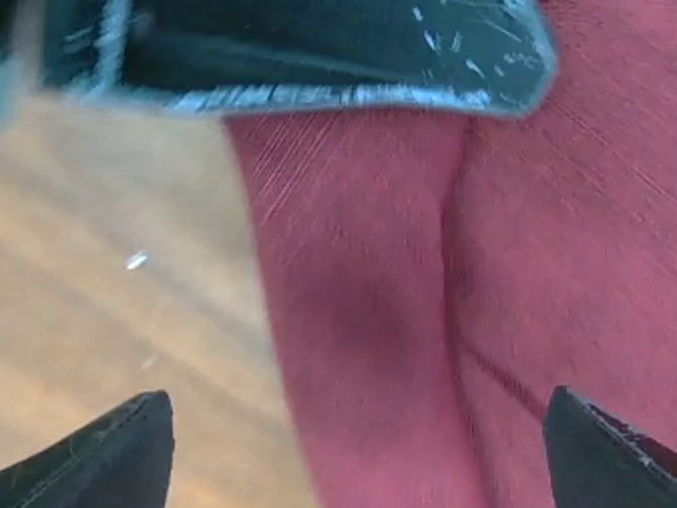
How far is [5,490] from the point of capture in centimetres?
9.5

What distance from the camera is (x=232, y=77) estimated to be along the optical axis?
116 mm

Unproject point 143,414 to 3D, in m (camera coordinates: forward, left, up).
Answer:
(0.132, 0.033, -0.027)

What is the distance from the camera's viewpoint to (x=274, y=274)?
0.176 metres

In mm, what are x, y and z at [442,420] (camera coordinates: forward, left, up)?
(193, -26, -41)

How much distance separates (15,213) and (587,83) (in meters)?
0.134

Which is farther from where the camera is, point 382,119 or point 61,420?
point 61,420

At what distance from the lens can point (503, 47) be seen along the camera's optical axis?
0.134 m

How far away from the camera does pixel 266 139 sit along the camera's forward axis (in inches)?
6.38

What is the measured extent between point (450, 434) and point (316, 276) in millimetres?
55

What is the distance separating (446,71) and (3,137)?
107 mm

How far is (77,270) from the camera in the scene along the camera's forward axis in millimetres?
197

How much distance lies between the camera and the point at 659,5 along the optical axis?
152 mm

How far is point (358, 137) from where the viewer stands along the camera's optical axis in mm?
162

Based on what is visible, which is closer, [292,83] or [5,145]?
[292,83]

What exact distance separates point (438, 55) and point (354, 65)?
0.049 feet

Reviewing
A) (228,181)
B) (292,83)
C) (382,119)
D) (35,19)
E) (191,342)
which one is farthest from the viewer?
(191,342)

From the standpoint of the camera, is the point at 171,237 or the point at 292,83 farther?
the point at 171,237

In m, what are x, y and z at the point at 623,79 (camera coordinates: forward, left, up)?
(0.159, -0.057, 0.035)

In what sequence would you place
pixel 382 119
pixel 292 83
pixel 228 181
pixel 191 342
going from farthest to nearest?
1. pixel 191 342
2. pixel 228 181
3. pixel 382 119
4. pixel 292 83

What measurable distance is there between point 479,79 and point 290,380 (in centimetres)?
8.6

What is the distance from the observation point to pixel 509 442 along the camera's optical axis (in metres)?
0.205

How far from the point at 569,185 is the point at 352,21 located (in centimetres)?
7.1
